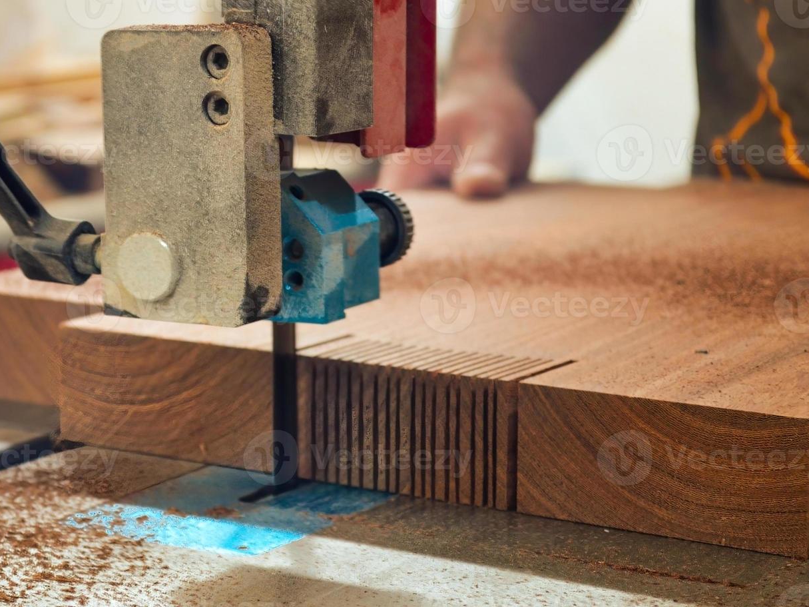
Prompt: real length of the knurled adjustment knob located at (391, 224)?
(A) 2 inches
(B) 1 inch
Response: B

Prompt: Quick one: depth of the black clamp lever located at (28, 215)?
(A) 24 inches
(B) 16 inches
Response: A

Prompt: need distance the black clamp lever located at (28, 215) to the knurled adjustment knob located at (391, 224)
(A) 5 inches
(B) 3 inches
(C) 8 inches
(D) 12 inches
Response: A

